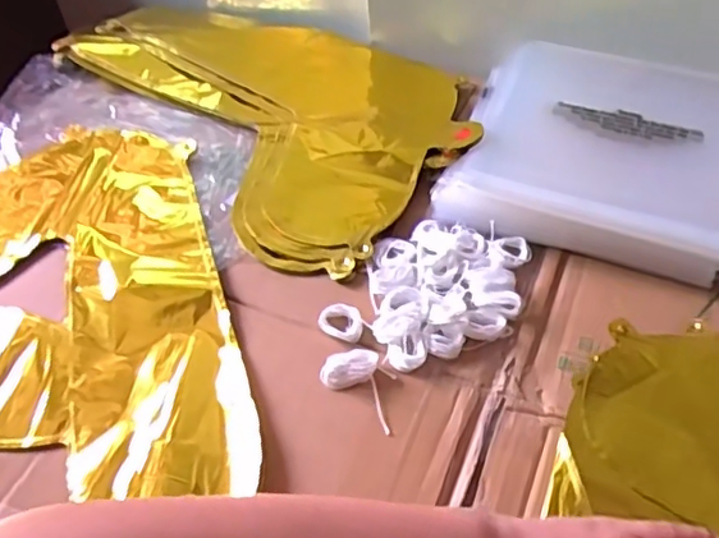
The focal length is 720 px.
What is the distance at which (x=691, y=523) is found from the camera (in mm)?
370

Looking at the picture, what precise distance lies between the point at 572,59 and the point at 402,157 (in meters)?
0.198

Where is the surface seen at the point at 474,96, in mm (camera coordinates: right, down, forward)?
(104, -157, 649)

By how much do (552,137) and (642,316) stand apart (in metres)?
0.171

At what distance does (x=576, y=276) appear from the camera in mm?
510

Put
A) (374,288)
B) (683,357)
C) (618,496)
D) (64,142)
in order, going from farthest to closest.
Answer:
(64,142), (374,288), (683,357), (618,496)

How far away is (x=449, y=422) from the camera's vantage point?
0.437 meters

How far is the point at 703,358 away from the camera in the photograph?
43.7cm

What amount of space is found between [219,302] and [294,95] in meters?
0.273

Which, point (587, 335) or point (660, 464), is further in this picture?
point (587, 335)

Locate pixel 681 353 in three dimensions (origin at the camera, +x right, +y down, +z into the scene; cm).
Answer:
(20.1, 5.3, 44.1)

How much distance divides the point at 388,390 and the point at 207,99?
361 mm

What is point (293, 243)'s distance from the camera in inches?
21.17

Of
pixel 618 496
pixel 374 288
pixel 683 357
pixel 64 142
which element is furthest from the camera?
pixel 64 142

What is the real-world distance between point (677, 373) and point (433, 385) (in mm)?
150

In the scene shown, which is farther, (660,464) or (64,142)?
(64,142)

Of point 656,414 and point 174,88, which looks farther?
point 174,88

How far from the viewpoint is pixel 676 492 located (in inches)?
15.47

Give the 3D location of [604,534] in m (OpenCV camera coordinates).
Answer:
(0.121, 0.132, 0.350)

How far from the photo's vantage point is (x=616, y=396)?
1.412 ft

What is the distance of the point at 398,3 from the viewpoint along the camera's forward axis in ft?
2.235

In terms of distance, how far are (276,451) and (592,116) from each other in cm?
37.4

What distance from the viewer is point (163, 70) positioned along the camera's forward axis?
0.698 m
